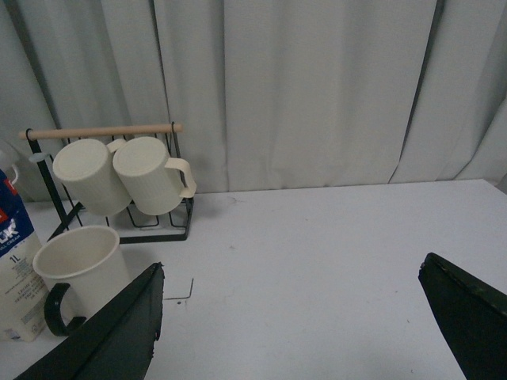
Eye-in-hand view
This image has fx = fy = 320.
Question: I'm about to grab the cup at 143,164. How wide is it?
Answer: 3.3 inches

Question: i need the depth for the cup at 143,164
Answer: 16.6 inches

